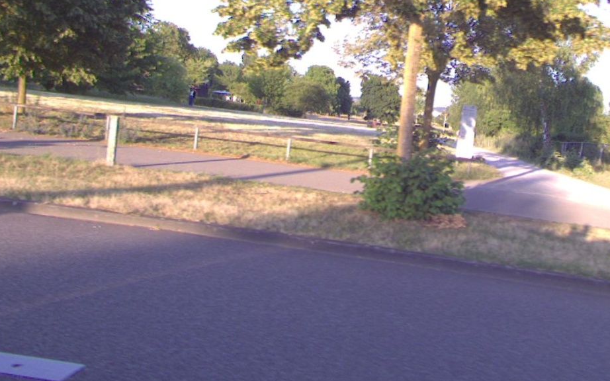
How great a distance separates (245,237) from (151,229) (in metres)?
1.09

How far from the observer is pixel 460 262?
753 cm

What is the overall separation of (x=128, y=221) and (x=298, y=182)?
19.2 ft

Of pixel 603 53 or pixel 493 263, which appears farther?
pixel 603 53

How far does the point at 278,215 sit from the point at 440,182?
2.38 m

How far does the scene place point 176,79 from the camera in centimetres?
6615

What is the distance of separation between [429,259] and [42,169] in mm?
7330

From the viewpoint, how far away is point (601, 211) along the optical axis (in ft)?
45.9

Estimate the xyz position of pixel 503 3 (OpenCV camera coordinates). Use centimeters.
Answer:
(270, -245, 851)

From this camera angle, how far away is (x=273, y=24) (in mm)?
10004

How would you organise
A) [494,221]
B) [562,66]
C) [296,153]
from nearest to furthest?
[494,221] → [296,153] → [562,66]

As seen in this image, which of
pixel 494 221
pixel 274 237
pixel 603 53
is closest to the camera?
pixel 274 237

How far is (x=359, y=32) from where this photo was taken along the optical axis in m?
18.9

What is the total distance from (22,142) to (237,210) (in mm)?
8087

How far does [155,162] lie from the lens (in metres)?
14.6

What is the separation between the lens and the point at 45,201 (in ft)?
28.5

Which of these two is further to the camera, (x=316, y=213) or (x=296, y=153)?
(x=296, y=153)

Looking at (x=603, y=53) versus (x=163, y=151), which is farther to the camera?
(x=163, y=151)

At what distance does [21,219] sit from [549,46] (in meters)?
8.31

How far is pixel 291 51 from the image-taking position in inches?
400

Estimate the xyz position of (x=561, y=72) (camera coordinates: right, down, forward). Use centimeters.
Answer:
(1422, -629, 3440)

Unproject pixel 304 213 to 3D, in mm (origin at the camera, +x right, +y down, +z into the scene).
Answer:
(9, 320, 9773)

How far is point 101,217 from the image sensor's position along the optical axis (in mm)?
8301
